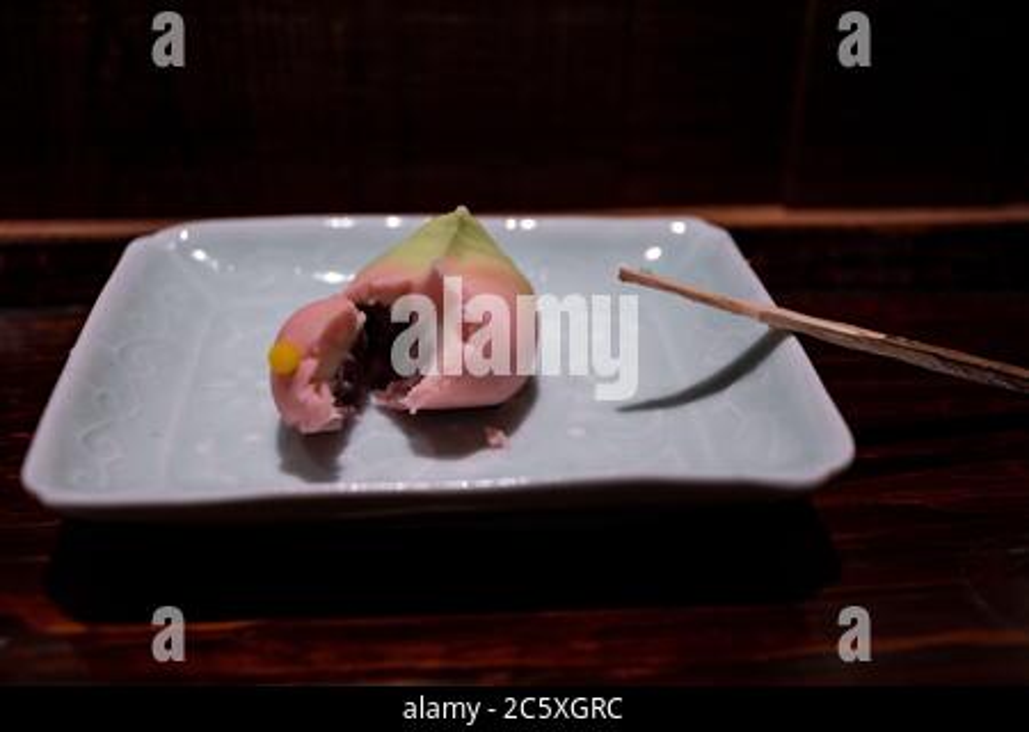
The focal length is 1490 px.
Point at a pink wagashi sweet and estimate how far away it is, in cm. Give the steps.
Pixel: (369, 335)
Opposite edges: (275, 399), (517, 268)
Span in pixels = sqrt((517 - 275)^2 + (399 - 268)^2) = 275 px
Actual span ≈ 5.5 cm
Distance from the camera = focal length * actual span / span in pixels = 1490 * 5.5 / 275 = 29.8 cm
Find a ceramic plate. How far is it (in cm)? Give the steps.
Pixel: (565, 442)
Opposite edges: (58, 387), (819, 387)
Span in pixels = 819 - 58 = 761 px
Actual span ≈ 15.3 cm
Distance from the camera = focal length * actual span / span in pixels = 1490 * 15.3 / 761 = 30.0 cm
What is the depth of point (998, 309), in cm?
35.3
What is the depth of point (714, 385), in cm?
30.8
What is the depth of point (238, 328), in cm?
33.1
